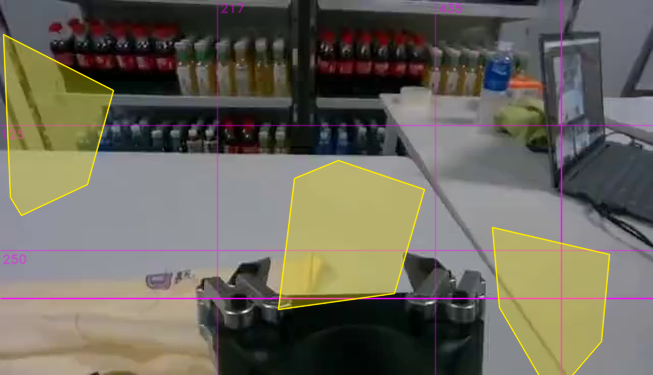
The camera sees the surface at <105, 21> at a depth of 141.2 cm.
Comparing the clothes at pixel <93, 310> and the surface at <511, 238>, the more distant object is the surface at <511, 238>.
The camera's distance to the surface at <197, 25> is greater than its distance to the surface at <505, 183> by 88.5 cm.
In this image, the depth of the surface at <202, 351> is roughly 28.0 cm.
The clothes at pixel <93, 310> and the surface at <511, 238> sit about 47.8 cm from each other.
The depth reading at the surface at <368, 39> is 130.6 cm.
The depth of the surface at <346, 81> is 135.0 cm.
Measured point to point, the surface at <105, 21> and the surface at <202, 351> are 165.3 cm apart.
